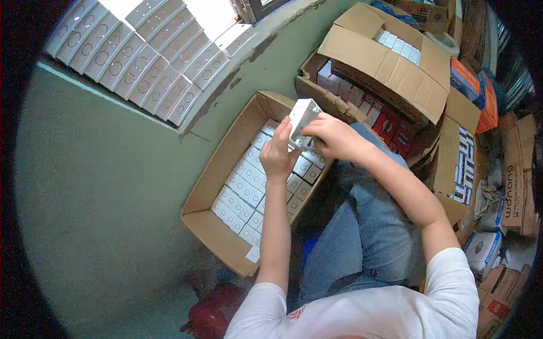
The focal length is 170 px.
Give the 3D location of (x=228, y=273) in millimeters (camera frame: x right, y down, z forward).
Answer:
(-163, 306, 454)

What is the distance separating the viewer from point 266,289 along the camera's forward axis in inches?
10.87

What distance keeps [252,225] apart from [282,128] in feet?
1.41

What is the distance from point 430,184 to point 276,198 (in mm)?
750

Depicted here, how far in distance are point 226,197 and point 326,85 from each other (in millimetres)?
714

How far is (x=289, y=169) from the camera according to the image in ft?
1.31

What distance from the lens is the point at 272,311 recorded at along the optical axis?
236 millimetres

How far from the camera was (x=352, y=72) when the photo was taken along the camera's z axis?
2.175 feet

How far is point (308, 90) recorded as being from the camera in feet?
2.16

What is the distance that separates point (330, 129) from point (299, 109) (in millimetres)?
91

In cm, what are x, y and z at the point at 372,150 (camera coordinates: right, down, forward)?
(16.9, -4.4, 28.8)

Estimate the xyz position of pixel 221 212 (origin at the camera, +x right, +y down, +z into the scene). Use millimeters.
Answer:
(-241, 157, 663)

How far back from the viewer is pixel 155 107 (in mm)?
271

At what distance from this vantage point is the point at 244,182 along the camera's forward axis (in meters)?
0.66

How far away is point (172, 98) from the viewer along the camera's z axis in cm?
29.7

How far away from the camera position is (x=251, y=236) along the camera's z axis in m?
0.64
